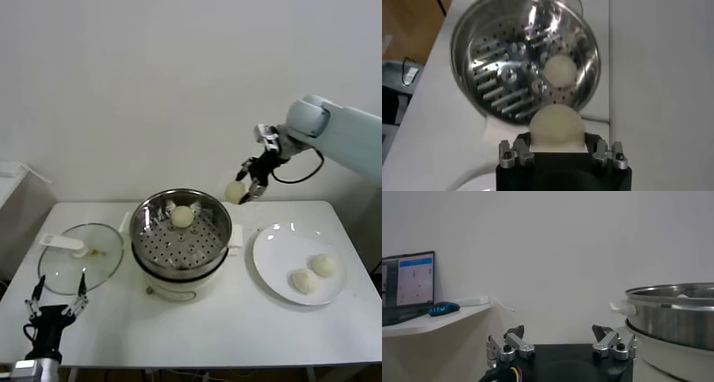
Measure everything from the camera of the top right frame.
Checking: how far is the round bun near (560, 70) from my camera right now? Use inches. ~14.5 in.
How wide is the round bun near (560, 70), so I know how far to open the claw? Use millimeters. ~70 mm.
